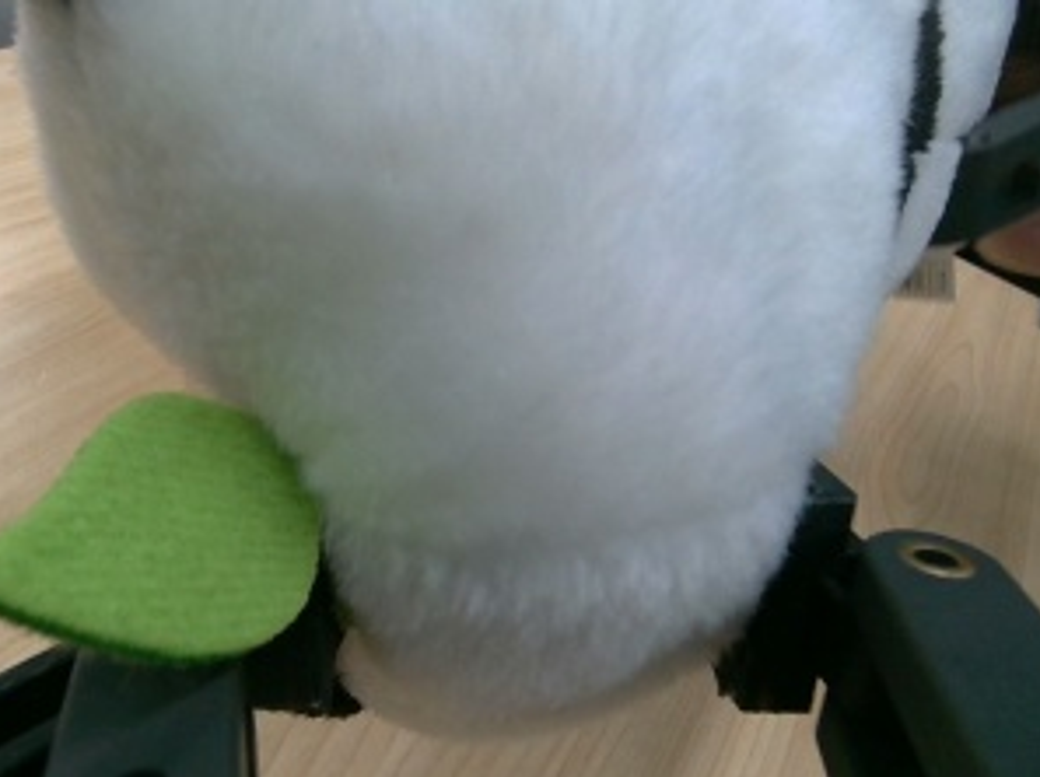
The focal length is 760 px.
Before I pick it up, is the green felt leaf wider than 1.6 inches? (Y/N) N
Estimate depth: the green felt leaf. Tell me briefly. It's 2.3 inches away.
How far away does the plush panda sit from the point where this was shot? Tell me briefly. It's about 2.2 inches away.
